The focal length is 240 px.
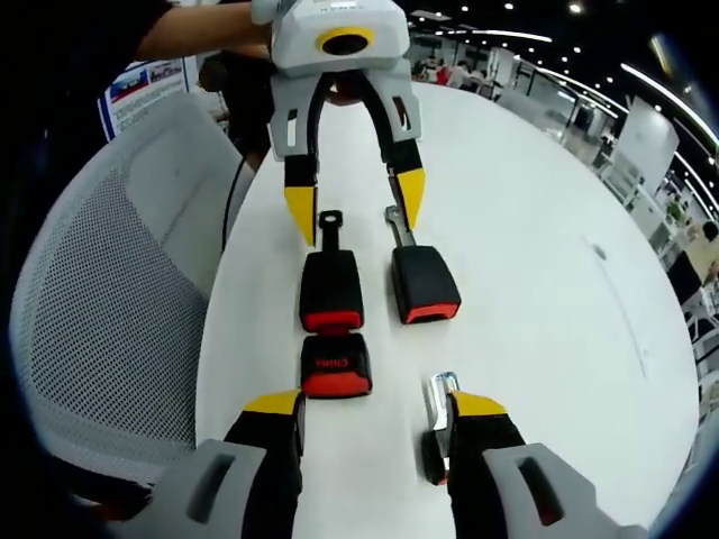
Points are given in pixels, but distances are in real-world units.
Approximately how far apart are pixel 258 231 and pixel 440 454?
301 mm

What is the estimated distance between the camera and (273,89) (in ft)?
0.382

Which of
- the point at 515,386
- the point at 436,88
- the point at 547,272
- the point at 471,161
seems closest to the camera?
the point at 515,386

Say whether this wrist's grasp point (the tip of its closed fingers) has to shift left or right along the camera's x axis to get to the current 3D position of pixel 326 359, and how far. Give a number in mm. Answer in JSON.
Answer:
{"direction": "left", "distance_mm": 34}

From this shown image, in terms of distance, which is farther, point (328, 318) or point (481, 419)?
point (328, 318)

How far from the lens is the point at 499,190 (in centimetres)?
36.0

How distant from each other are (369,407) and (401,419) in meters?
0.028

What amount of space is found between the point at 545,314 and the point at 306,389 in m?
0.263

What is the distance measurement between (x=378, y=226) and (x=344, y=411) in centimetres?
20.5

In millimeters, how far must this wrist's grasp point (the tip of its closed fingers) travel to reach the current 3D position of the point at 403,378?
66

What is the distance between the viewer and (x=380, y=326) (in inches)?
8.23

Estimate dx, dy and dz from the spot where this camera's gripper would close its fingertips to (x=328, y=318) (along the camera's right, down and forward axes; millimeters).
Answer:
(-35, -31, 57)

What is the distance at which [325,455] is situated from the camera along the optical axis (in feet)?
0.468

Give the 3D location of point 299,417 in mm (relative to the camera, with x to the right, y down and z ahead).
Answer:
(-28, 56, 82)

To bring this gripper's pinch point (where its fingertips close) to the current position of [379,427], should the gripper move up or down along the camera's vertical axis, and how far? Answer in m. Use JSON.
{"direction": "down", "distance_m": 0.053}

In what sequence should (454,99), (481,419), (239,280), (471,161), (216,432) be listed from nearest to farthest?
(481,419) → (216,432) → (239,280) → (471,161) → (454,99)

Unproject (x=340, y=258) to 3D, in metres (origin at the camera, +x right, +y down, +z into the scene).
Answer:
(-0.024, -0.018, 0.213)

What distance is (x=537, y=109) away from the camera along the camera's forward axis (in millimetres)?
957

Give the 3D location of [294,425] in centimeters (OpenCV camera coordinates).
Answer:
(-2.7, 5.3, 7.2)

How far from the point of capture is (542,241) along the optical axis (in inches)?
11.50

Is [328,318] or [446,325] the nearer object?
[328,318]

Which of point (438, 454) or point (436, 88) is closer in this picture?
point (438, 454)

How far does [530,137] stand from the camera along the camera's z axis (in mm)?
670

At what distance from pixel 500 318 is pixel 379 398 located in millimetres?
146

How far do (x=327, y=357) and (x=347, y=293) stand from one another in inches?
2.12

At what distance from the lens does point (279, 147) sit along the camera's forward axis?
0.140m

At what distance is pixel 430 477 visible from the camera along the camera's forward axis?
0.133 metres
